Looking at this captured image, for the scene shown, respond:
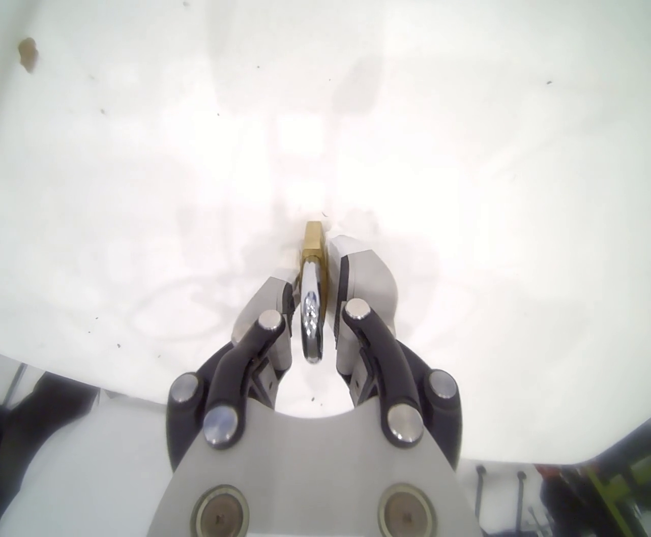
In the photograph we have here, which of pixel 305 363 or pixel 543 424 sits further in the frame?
pixel 543 424

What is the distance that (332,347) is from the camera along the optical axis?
169mm

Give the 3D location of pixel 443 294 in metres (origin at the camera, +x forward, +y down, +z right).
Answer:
(0.146, 0.021, 0.075)

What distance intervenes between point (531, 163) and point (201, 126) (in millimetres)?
154

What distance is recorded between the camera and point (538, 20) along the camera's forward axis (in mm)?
83

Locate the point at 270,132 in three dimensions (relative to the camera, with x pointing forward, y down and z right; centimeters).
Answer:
(10.8, -5.6, -2.1)

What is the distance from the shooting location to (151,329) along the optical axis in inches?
6.57

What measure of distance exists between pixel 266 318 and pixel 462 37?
131 mm

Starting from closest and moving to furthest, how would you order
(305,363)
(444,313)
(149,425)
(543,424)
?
(444,313)
(305,363)
(543,424)
(149,425)

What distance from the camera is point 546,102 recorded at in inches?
3.83

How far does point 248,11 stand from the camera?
8.8 cm

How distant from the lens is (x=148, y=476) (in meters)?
0.24

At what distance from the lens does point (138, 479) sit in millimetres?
231

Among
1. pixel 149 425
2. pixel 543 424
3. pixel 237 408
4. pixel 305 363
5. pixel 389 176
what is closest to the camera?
pixel 237 408

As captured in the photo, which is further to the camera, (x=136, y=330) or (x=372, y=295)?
(x=136, y=330)

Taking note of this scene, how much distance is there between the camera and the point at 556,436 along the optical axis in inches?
8.79

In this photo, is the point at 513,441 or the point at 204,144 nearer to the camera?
the point at 204,144

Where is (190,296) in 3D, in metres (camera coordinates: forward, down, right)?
(0.152, 0.023, -0.079)

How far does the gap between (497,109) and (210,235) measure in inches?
5.87

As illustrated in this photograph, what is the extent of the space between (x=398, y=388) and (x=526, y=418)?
0.814 feet

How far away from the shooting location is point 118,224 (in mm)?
130

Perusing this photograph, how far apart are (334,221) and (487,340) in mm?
136

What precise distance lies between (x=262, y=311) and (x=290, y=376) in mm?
114
